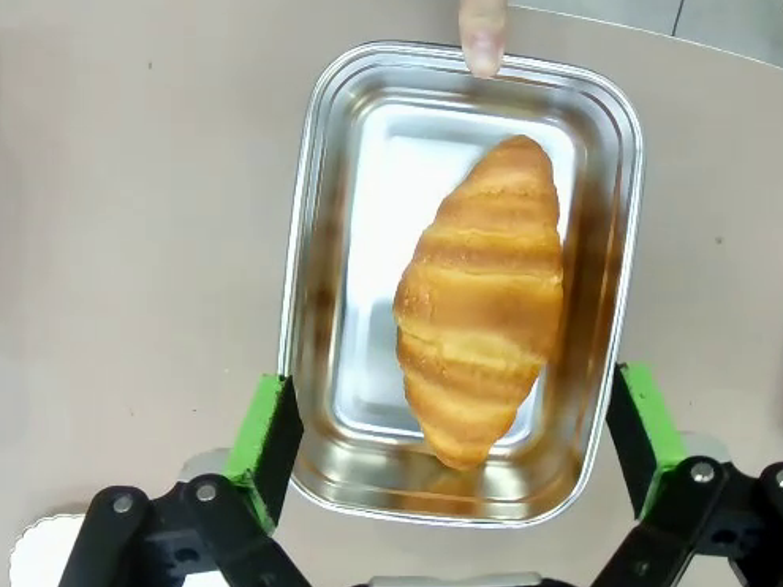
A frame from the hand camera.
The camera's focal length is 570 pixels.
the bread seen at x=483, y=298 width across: 7 centimetres.
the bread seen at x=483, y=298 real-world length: 13 centimetres.
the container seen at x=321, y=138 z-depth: 21 centimetres.
